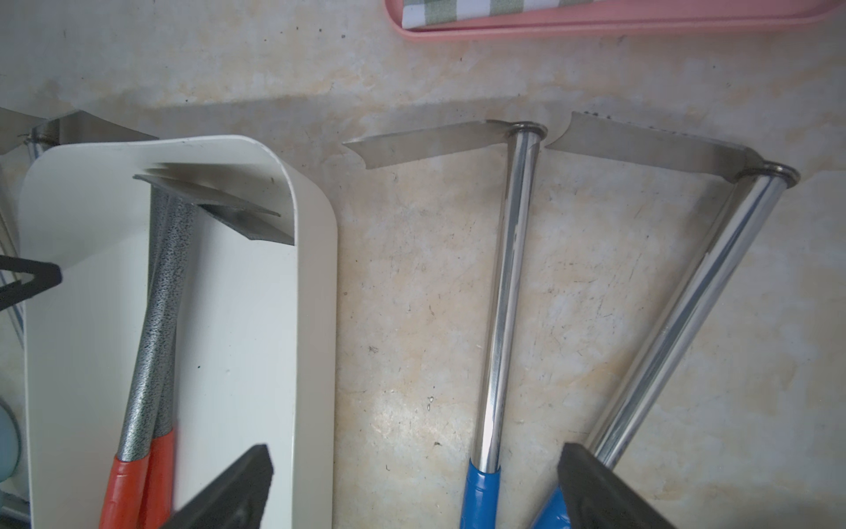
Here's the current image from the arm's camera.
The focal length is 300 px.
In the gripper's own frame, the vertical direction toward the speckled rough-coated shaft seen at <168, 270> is down.
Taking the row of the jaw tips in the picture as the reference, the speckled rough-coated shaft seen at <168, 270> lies above it.
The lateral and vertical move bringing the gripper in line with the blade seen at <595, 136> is 127 mm to the right and 76 mm up.
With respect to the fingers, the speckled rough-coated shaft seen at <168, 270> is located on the left.
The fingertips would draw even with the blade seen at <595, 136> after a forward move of 175 mm.
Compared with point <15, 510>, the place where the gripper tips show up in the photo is higher.
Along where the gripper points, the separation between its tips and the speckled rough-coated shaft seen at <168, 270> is 167 mm.
